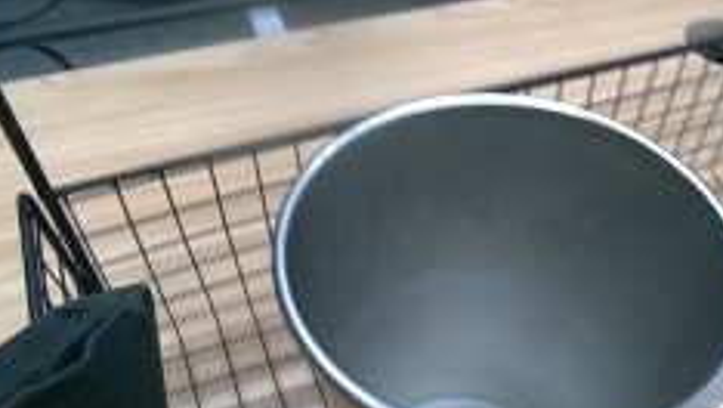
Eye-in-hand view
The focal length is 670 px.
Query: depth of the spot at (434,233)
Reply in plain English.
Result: It's 170 mm away.
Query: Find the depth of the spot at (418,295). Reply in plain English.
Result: The camera is 181 mm from the spot at (418,295).
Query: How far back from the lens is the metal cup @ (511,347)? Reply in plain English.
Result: The camera is 189 mm from the metal cup @ (511,347).
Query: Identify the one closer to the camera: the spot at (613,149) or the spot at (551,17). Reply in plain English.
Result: That's the spot at (613,149).
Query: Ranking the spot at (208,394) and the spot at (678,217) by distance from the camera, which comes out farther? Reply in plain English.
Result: The spot at (208,394) sits farther back.
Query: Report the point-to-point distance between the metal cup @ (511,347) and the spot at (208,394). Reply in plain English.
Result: Somewhere around 102 mm.
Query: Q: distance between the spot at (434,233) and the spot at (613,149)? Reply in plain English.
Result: 49 mm
